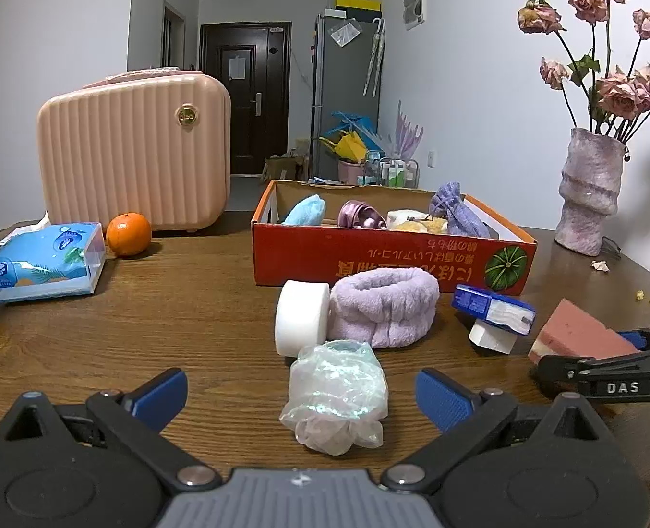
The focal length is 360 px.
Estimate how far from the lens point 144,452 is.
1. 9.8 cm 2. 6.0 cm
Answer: 2
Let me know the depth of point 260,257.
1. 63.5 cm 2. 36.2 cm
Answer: 2
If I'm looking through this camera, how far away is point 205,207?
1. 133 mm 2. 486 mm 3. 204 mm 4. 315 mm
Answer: 2
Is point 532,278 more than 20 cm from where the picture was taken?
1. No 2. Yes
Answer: 2
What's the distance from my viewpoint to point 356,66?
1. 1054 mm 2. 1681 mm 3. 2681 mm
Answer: 3
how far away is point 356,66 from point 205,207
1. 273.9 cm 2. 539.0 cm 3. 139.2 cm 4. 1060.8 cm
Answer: 1
